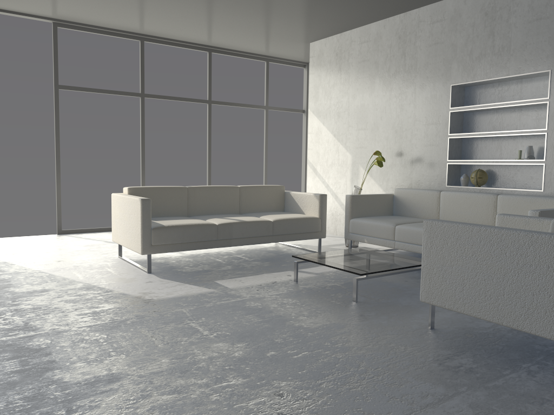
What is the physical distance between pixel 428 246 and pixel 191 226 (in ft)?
6.82

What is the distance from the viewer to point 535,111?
13.8ft

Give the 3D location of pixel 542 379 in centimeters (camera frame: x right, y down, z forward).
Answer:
(109, 71, 198)

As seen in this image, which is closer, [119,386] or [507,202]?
[119,386]

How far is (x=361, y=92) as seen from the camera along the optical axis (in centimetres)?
563

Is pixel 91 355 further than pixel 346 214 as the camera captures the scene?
No

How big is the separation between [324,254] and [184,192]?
1574 mm

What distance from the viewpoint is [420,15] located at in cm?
490

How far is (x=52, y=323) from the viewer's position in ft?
8.41

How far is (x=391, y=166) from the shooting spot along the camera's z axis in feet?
17.4

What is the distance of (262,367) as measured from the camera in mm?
2042

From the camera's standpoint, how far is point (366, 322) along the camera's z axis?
267cm

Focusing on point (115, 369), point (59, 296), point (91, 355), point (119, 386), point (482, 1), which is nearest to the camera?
point (119, 386)

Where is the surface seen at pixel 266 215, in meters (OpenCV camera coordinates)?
(-0.10, 0.08, 4.67)

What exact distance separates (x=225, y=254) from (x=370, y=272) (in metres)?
1.93

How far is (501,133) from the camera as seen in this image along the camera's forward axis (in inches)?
167

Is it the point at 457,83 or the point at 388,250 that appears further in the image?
the point at 388,250

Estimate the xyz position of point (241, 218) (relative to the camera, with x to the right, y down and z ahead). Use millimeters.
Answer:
(-325, 97, 4397)

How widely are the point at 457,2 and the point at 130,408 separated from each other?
4.49 m

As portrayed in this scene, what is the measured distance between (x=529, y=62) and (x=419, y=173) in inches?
56.8

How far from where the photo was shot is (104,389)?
1.82 metres

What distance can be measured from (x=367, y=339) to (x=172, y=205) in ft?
8.51

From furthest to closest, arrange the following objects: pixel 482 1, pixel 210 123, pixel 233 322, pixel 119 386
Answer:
pixel 210 123, pixel 482 1, pixel 233 322, pixel 119 386
